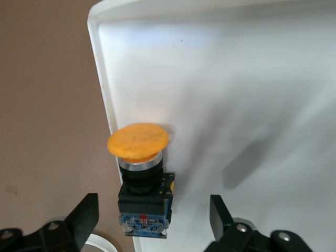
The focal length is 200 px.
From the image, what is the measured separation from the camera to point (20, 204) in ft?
1.641

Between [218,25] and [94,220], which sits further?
[94,220]

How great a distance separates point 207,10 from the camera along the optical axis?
11.2cm

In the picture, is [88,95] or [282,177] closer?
[282,177]

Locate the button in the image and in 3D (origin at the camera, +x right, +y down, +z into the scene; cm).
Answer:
(140, 173), at (-1.9, 3.1, 13.5)

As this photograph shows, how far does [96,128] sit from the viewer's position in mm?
393

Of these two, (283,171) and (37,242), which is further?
(283,171)

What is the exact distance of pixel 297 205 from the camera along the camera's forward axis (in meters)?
0.155

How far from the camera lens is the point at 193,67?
0.126 metres

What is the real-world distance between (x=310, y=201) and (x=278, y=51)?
0.114 m

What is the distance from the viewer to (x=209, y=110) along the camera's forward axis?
0.446 feet

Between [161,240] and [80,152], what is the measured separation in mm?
291

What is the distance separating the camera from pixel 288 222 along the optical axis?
0.162 meters

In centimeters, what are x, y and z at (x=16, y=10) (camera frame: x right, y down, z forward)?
(-24.5, -18.7, 32.5)

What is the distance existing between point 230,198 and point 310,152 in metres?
0.067

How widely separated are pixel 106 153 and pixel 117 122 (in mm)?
285

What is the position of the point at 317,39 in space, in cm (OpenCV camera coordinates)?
(8.2, -4.9, 11.1)

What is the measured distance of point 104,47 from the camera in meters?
0.128
